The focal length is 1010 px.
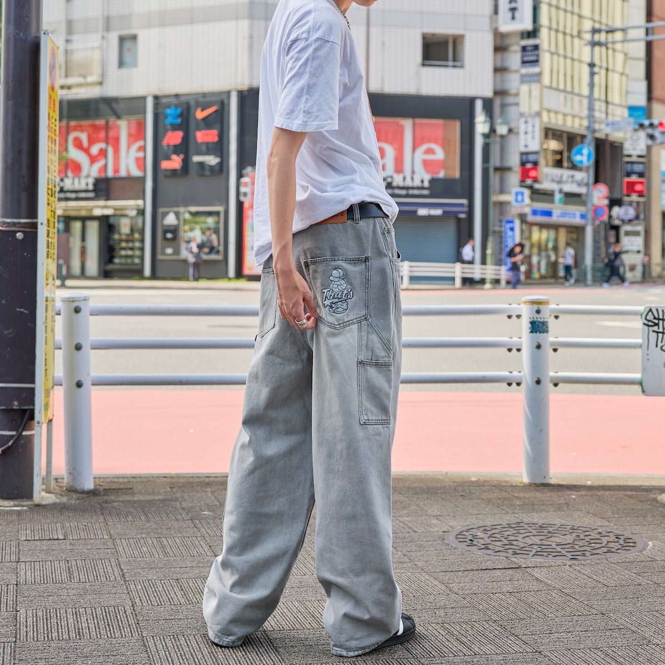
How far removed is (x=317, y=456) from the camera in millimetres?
2721

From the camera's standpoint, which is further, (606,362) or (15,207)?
(606,362)

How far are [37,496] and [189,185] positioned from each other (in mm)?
35681

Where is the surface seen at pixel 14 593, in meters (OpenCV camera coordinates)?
(-1.04, 0.85, 3.29)

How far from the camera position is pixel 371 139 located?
2838 millimetres

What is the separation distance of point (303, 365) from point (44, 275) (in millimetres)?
2201

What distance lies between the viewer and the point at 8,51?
4.64m

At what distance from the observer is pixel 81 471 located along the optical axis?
4996mm

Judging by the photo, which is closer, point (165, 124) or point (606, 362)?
point (606, 362)

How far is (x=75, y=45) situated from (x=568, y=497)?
132 feet

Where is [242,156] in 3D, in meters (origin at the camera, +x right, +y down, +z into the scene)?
(-3.46, -6.74, 38.62)

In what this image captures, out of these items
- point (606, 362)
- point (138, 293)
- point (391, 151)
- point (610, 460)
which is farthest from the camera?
point (391, 151)

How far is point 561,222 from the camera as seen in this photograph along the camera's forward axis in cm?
4359

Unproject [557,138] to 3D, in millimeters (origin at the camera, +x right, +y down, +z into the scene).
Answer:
(9868, -8528, 44281)

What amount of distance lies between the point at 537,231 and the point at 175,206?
51.0ft

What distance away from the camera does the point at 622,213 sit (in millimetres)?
46188

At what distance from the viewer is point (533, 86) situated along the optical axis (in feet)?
136

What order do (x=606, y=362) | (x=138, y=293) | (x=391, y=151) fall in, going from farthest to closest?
(x=391, y=151), (x=138, y=293), (x=606, y=362)

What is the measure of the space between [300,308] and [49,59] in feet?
8.38

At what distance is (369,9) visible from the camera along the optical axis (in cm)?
3778

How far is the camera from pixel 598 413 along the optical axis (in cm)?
861

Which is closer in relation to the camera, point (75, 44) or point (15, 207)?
point (15, 207)

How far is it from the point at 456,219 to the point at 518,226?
2616 mm
